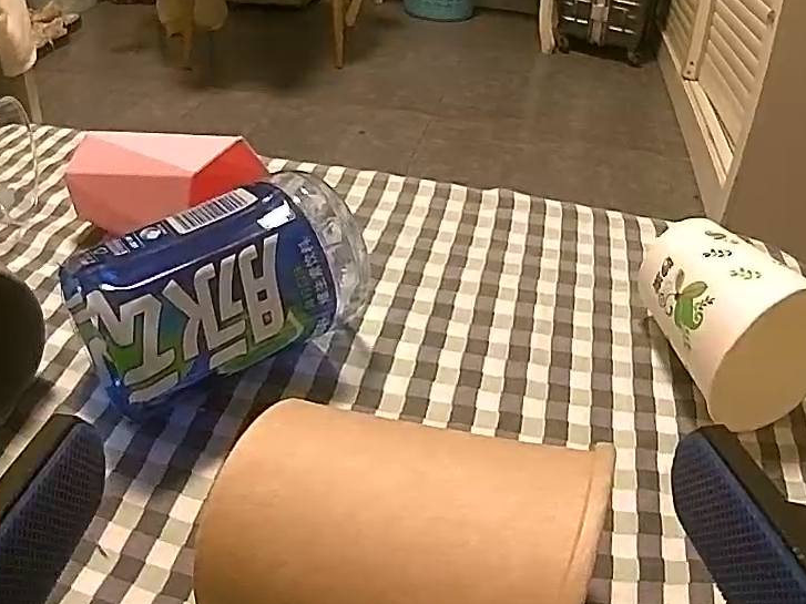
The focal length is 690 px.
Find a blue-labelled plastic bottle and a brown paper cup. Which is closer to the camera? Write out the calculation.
Blue-labelled plastic bottle: pixel (215, 298), depth: about 23.2 cm
Brown paper cup: pixel (404, 575), depth: about 13.0 cm
Compare the depths: 13.0 < 23.2
Closer: brown paper cup
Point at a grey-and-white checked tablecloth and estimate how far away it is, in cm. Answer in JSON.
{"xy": [481, 282], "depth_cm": 33.7}
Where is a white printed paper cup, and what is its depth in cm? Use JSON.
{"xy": [742, 320], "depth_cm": 23.0}
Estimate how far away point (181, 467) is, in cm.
23.0
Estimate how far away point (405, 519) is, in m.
0.139
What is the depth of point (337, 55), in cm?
198.2
